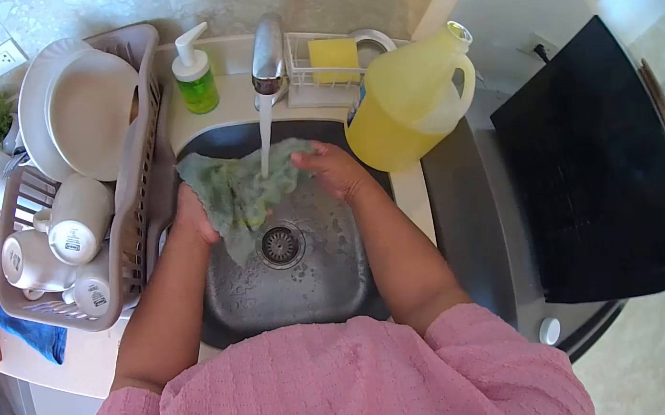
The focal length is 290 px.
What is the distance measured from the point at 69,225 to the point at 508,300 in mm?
549

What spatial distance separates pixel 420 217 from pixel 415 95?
0.237 meters

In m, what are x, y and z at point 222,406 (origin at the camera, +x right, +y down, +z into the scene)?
(-0.083, 0.161, 0.185)

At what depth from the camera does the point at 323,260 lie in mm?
667

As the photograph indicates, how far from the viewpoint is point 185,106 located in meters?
0.469

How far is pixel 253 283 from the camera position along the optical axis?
2.009 feet

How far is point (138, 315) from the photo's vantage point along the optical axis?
0.272 meters

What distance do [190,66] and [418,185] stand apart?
428 millimetres

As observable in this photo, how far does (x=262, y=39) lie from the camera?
0.228m

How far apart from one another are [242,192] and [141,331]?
0.766ft

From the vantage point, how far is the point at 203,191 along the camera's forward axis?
36.8 centimetres

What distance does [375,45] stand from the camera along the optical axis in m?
0.480

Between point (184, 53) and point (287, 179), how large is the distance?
0.246 metres

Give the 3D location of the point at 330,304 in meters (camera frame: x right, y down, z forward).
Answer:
(-0.002, 0.216, 0.635)

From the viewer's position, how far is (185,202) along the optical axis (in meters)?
0.345

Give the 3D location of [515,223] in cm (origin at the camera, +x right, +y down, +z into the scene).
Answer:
(26.1, 1.9, 35.6)

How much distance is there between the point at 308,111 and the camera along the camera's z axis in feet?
1.664

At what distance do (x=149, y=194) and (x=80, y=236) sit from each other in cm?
15.6
